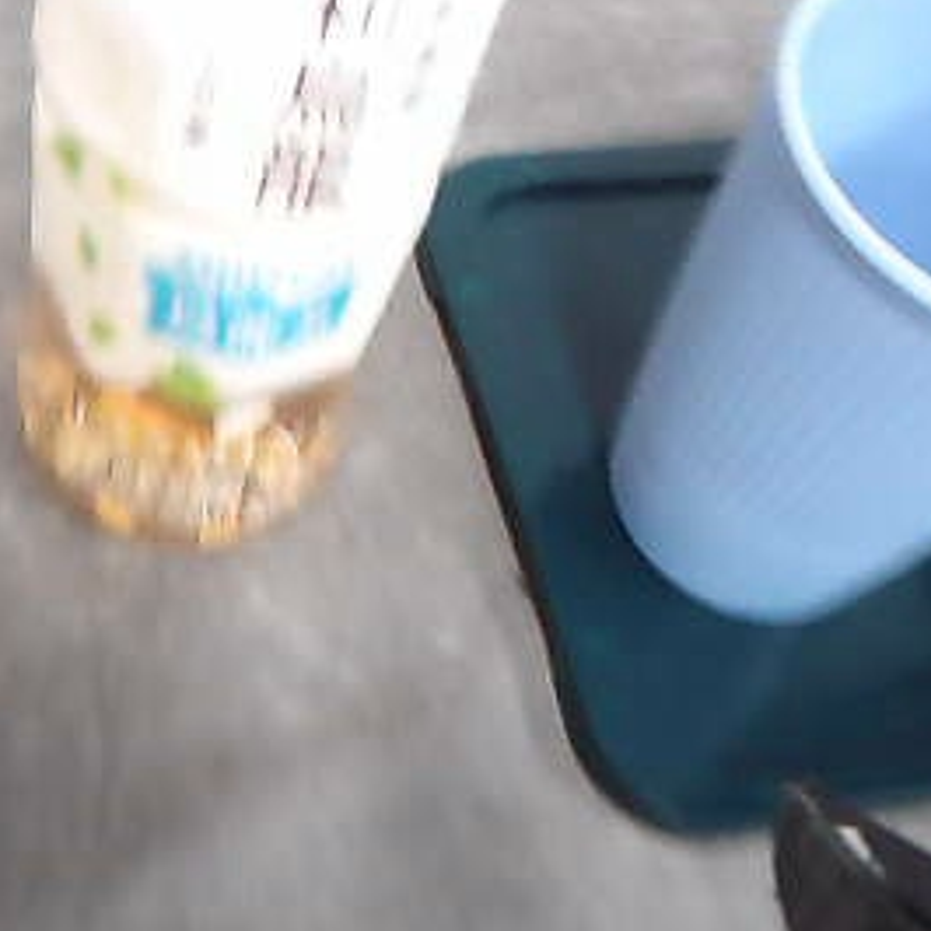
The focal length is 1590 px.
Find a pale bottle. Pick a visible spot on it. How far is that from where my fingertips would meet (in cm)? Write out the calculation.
Where the fingertips would meet: pixel (280, 842), depth: about 12.3 cm
Pale bottle: pixel (278, 78), depth: about 20.5 cm
Forward = object depth - fingertip depth = 20.5 - 12.3 = 8.2 cm
Right of the fingertips: about 0.0 cm
Down from the fingertips: about -7.9 cm
Total distance = sqrt(forward^2 + right^2 + down^2) = sqrt(8.2^2 + 0.0^2 + (-7.9)^2) = 11.4 cm
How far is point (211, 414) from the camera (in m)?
0.28
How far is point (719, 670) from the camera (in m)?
0.32
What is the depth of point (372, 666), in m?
0.31
